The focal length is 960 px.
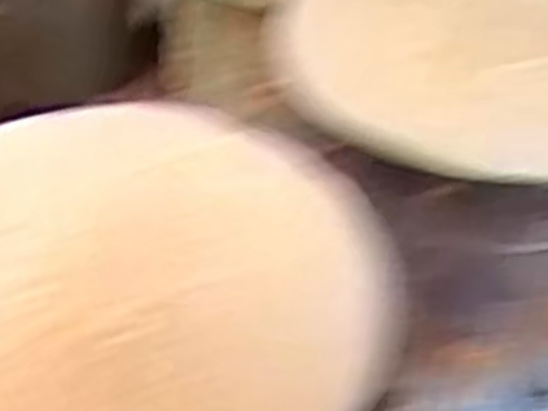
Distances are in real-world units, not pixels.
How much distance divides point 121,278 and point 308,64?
0.336 metres

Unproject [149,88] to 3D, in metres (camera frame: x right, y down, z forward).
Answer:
(-0.207, -0.195, 1.595)

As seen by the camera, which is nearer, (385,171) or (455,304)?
(385,171)

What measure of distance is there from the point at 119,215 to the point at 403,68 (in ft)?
1.069

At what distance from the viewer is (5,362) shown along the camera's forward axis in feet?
2.002

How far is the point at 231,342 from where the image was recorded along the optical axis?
2.154 ft

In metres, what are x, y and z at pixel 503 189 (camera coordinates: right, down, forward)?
(0.184, -0.013, 0.823)

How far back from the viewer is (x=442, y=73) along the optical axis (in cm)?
92.2

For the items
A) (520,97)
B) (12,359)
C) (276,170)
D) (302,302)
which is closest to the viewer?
(12,359)

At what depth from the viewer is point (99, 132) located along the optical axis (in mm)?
793

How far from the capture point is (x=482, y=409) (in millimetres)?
1029

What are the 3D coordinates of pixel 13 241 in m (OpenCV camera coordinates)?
(-0.191, 0.027, 0.691)

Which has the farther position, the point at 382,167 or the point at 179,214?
the point at 382,167

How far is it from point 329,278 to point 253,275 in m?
0.056

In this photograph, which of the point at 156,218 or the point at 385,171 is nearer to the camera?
the point at 156,218

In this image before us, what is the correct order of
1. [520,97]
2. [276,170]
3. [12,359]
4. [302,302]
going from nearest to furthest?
1. [12,359]
2. [302,302]
3. [276,170]
4. [520,97]

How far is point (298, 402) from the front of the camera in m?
0.636

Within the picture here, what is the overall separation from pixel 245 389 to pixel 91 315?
0.380 feet

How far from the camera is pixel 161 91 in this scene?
161.2cm

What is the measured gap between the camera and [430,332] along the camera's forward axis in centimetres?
94.7

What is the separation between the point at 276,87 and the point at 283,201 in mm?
184

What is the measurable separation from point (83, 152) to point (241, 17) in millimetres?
698

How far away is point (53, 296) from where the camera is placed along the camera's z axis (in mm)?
660
